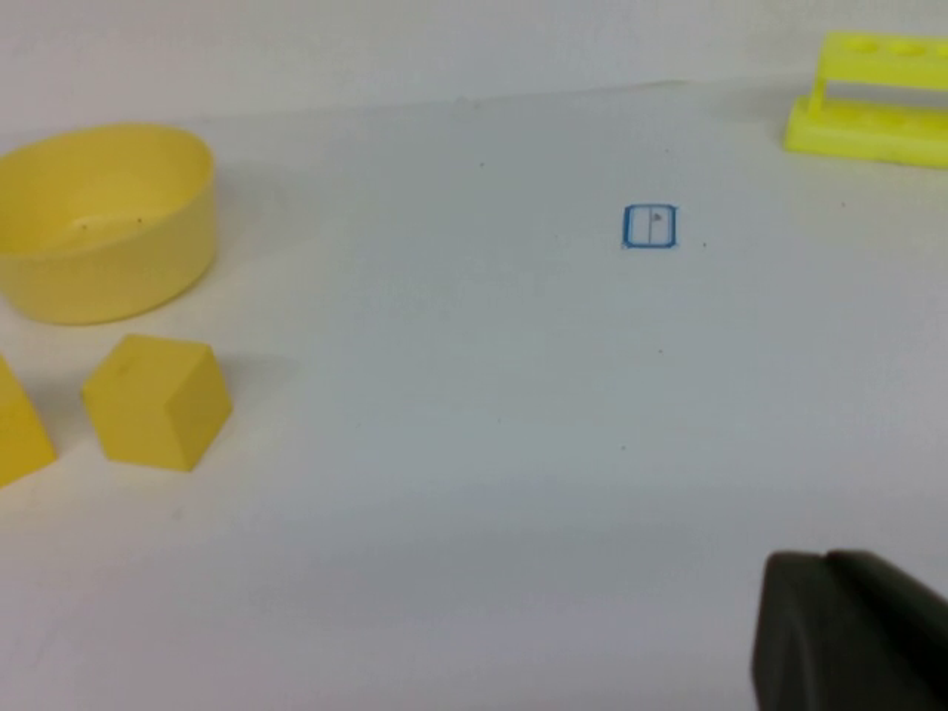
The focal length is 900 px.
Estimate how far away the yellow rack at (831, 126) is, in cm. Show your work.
Real size ≈ 6.9 cm
Edges: (866, 157), (874, 34)
Size in pixels = √((874 − 866)² + (157 − 34)²) = 123 px
Depth = focal length × real size / size in pixels = 900 × 6.9 / 123 = 50.5 cm
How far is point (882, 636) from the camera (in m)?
0.093
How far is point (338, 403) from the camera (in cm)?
38.7
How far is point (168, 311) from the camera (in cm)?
44.4
